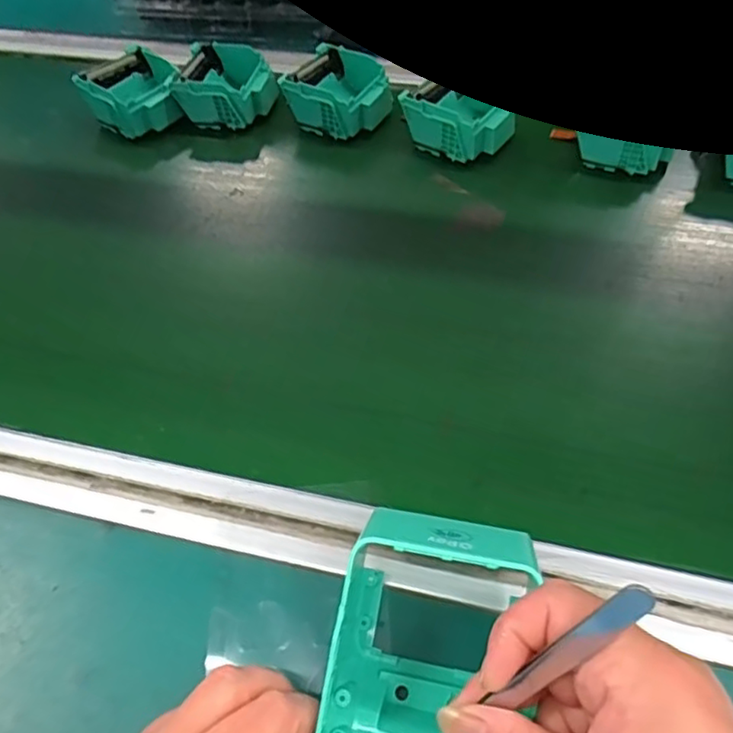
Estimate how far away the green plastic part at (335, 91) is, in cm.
52.4
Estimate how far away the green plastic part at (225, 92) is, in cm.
54.2
